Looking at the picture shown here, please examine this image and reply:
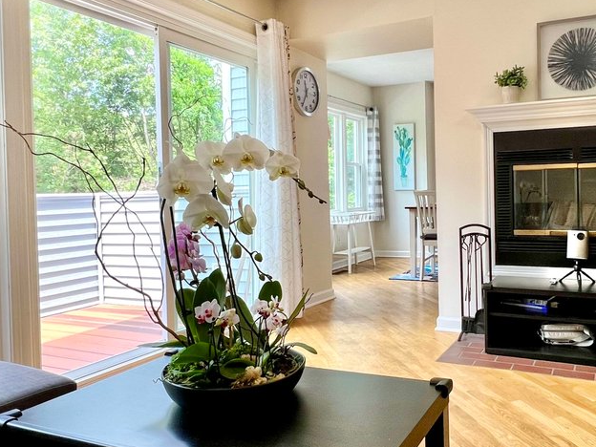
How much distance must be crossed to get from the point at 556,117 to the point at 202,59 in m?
2.42

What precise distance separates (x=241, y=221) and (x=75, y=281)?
2.18 meters

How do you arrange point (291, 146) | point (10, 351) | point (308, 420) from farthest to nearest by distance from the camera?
point (291, 146) → point (10, 351) → point (308, 420)

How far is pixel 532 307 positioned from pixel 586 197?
32.2 inches

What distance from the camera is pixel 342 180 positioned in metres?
7.42

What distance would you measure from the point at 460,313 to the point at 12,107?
110 inches

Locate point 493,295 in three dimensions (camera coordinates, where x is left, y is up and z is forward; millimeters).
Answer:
(-1166, -429, 3053)

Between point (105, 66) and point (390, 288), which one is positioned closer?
point (105, 66)

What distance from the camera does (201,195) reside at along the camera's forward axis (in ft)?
3.96

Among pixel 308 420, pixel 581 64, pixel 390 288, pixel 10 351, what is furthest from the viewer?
pixel 390 288

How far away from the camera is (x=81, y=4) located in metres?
3.13

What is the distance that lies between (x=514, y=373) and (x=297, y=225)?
6.92 ft

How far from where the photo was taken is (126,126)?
10.9 ft

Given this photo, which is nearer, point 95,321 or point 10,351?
point 10,351

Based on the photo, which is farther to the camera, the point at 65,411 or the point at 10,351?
the point at 10,351

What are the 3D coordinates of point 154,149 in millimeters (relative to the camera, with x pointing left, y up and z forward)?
(827, 437, 3485)

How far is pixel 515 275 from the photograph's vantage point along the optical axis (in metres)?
3.38

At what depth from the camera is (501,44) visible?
3.48m

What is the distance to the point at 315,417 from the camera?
1.19 metres

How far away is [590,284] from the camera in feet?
9.64

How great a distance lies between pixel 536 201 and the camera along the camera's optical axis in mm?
3360

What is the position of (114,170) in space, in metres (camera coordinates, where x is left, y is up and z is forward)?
(0.98, 0.28, 3.24)

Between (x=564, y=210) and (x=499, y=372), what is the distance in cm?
121
